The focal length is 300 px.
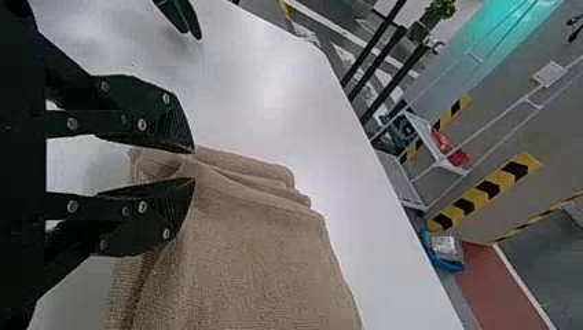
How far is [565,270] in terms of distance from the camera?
305.8cm

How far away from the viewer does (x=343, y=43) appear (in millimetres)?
4928

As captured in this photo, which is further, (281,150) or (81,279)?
(281,150)

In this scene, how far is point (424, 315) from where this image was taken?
35.6 centimetres

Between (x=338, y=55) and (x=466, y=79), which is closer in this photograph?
(x=466, y=79)

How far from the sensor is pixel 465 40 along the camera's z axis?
221.5cm

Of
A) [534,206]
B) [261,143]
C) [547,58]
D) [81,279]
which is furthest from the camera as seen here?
[534,206]

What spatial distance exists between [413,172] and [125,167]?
2414 mm

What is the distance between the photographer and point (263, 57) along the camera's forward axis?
2.125 feet

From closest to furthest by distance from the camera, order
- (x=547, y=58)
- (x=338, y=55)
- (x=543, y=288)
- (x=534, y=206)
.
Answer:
(x=547, y=58) < (x=534, y=206) < (x=543, y=288) < (x=338, y=55)

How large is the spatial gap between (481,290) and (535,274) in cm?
107.8

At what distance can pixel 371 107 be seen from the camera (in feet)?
7.626

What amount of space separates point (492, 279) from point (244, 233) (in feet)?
8.328

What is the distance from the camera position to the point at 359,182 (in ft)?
1.613

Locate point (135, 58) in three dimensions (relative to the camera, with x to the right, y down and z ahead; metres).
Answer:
(-0.223, -0.146, 0.411)

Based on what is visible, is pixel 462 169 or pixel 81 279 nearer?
pixel 81 279

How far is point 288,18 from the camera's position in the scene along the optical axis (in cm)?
427.2

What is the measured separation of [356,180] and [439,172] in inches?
76.21

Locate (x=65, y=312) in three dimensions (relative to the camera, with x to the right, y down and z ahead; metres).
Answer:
(-0.148, 0.096, 0.190)

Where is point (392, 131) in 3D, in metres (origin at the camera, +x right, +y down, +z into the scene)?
(0.878, -0.295, 2.713)

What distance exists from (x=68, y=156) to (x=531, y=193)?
97.59 inches

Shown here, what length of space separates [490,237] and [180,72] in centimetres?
266.0

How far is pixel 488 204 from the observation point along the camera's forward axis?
197.8 centimetres
